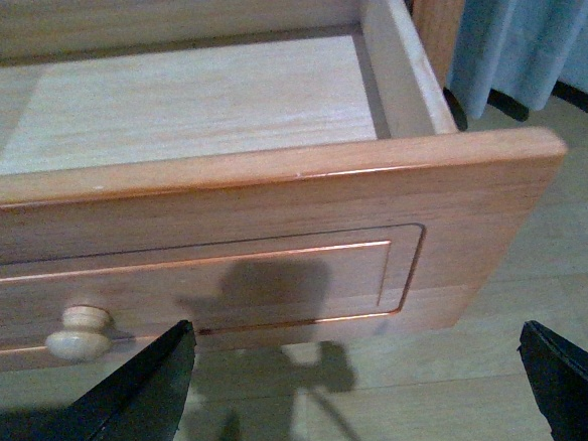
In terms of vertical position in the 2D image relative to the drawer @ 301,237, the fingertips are further down.
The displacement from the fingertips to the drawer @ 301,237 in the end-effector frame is 1.5 centimetres left, 0.4 centimetres up and 4.4 centimetres forward.
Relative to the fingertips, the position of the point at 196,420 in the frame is lower.
